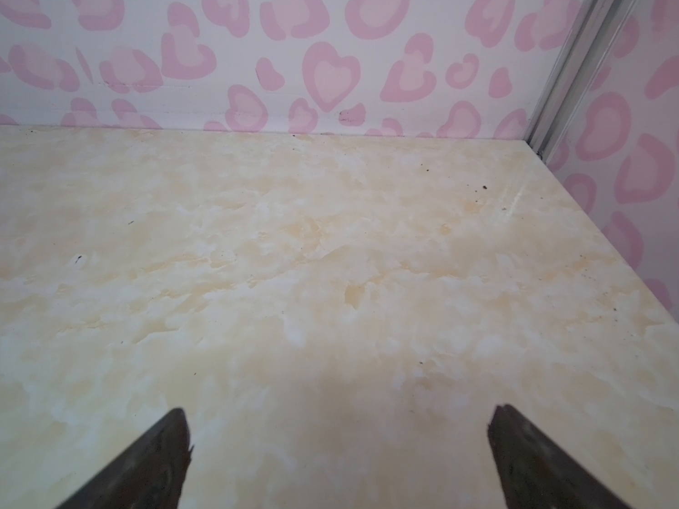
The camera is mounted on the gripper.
What's the z-distance of the spot at (32,415) from the camera? Roughly is fine. Reply in plain English.

Around 0.17 meters.

What's the z-distance of the spot at (113,404) from the camera? Roughly is fine. Reply in plain English.

Around 0.18 meters.

What's the z-distance of the spot at (134,343) from the camera? Roughly is fine. Reply in plain English.

Around 0.20 meters.

